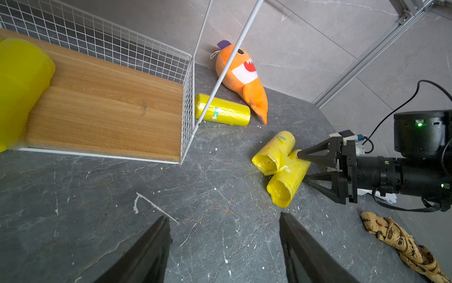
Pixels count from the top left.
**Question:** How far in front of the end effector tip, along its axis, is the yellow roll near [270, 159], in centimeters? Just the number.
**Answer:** 20.2

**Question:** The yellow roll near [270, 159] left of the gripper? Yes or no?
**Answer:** No

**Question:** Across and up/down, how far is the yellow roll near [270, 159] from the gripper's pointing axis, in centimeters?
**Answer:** 9.2 to the right, 9.7 down

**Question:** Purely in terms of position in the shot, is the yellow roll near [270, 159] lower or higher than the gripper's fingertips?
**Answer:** Higher

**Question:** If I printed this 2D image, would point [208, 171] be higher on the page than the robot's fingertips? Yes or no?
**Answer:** Yes

